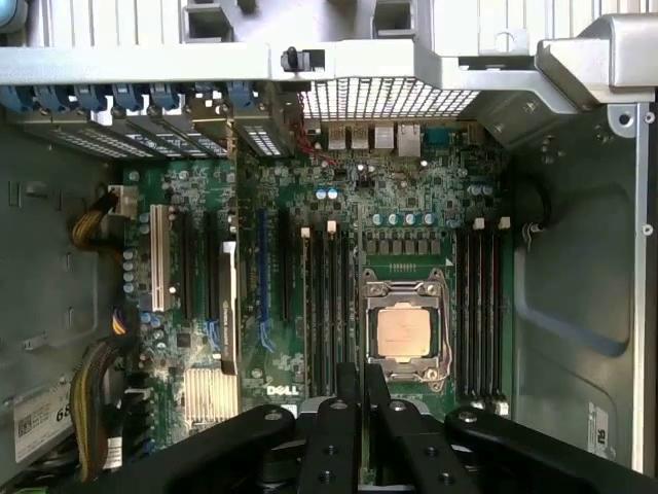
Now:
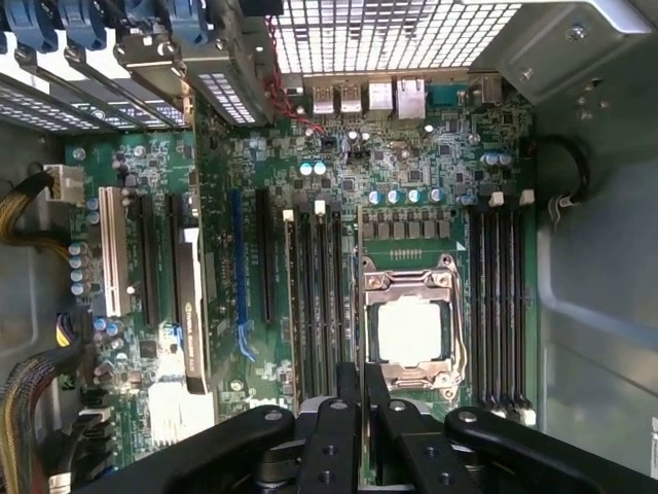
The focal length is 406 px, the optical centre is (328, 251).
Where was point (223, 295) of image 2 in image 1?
[250, 297]
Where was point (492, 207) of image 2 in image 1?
[475, 230]
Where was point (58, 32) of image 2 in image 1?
[144, 96]
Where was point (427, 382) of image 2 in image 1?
[417, 376]
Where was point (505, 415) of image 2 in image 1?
[482, 407]
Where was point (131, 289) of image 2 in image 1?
[172, 289]
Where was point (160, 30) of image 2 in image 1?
[218, 96]
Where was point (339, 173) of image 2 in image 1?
[349, 198]
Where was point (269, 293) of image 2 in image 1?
[287, 296]
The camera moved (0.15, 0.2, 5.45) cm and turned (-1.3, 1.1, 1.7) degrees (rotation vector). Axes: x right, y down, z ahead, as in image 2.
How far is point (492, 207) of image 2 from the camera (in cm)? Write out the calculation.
Same point in image 1: (475, 230)
Lens distortion: small
Without the rotation = (475, 230) rotated by (1.3, -1.1, -1.7) degrees = (466, 217)
Parallax in x = 466 − 492 = -26 px
Pixels from centre = 466 − 328 = 138 px
Depth = (focal length × move right − pixels from centre × move ahead) / parallax = (406 × 0.15 − 138 × 5.45) / (-26) = (60.9 − 752.1) / (-26) = -691.2 / (-26) = 26.6 cm
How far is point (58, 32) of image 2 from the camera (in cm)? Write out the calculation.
Same point in image 1: (144, 96)
Lens distortion: small
Without the rotation = (144, 96) rotated by (1.3, -1.1, -1.7) degrees = (128, 90)
Parallax in x = 128 − 58 = 70 px
Pixels from centre = 128 − 328 = -200 px
Depth = (focal length × move right − pixels from centre × move ahead) / parallax = (406 × 0.15 − (-200) × 5.45) / 70 = (60.9 − (-1090)) / 70 = 1150.9 / 70 = 16.4 cm
